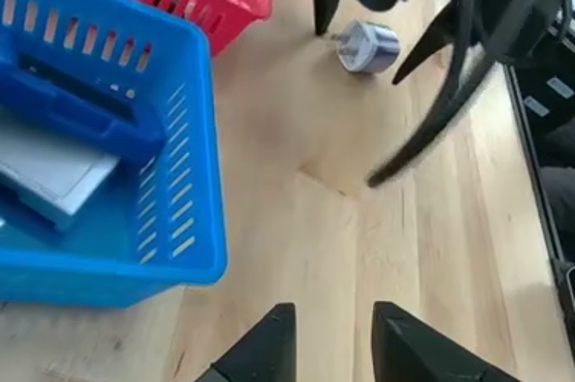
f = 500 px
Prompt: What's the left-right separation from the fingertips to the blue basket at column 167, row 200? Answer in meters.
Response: In the left-right direction, the blue basket at column 167, row 200 is displaced from the claw by 0.057 m to the left.

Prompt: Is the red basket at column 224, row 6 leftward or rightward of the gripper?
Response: The red basket at column 224, row 6 is positioned to the gripper's left.

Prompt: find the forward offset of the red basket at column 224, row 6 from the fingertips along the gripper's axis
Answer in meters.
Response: The forward offset of the red basket at column 224, row 6 from the gripper's fingertips along the gripper's axis is 0.153 m.

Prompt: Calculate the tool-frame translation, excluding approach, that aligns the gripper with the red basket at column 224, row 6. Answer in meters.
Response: To line the gripper up with the red basket at column 224, row 6 in its own frame, it should move 0.042 m to the left and 0.077 m up.

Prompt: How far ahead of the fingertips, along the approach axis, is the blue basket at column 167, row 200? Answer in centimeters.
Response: The fingertips would draw level with the blue basket at column 167, row 200 after a forward move of 8.0 cm.

